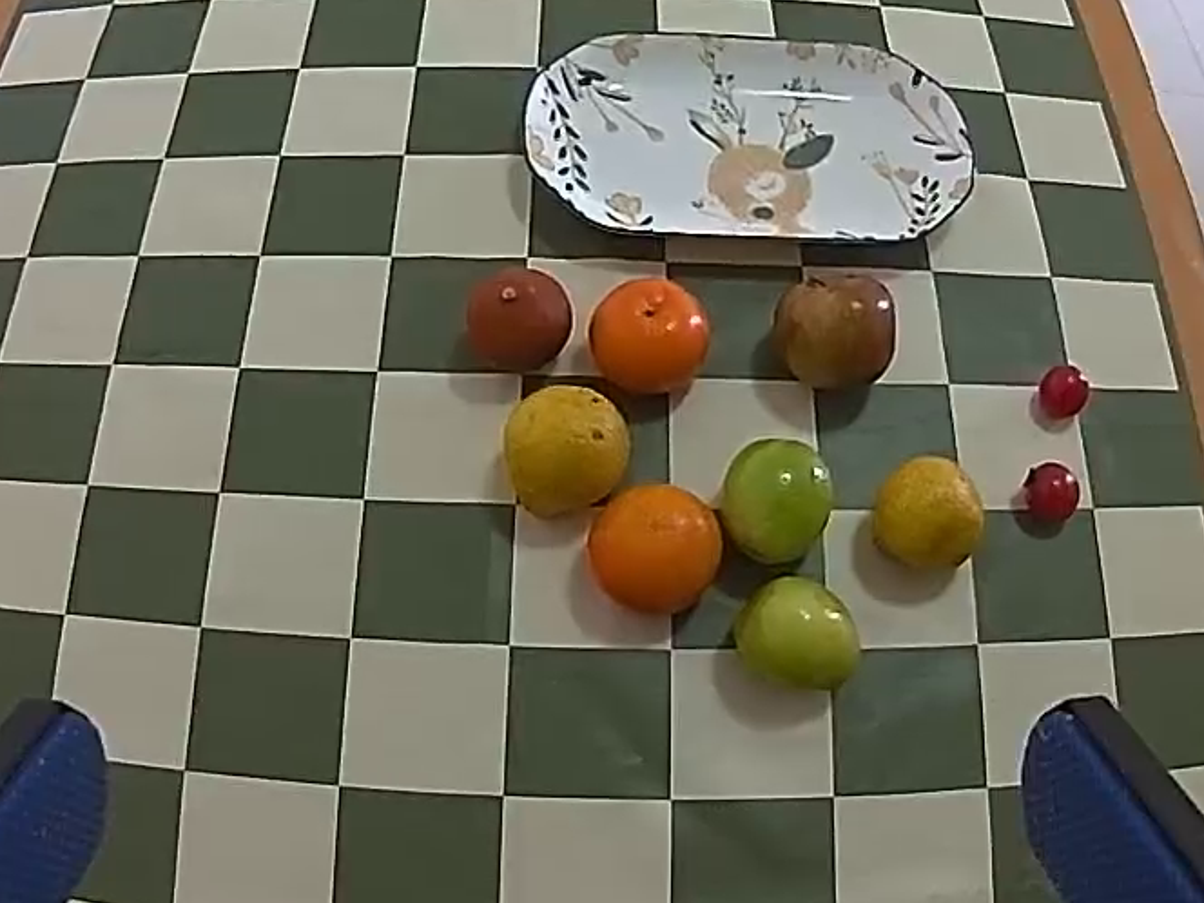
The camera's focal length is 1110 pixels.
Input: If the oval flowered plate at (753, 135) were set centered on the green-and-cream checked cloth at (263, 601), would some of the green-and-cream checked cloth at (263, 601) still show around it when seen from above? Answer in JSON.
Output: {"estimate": "yes"}
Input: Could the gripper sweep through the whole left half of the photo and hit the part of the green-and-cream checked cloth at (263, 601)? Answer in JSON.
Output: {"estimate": "yes"}
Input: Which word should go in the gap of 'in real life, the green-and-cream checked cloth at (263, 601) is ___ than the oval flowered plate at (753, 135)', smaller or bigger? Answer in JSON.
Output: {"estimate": "bigger"}
